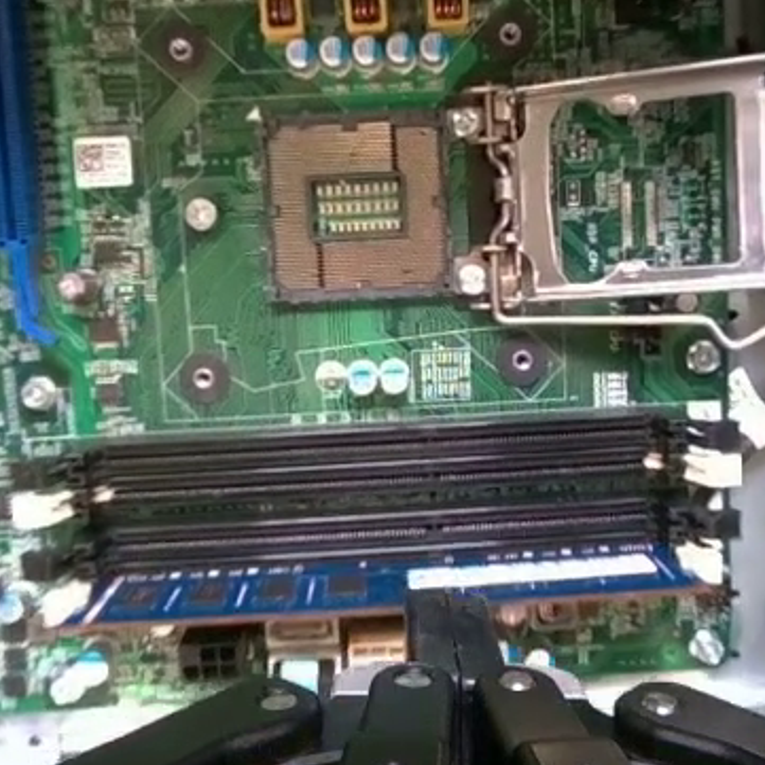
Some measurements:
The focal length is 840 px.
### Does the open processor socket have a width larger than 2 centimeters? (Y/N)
Y.

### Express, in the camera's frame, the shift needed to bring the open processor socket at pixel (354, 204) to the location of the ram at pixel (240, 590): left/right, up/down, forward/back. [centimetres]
Left: 2.6 centimeters, down: 8.8 centimeters and back: 0.6 centimeters.

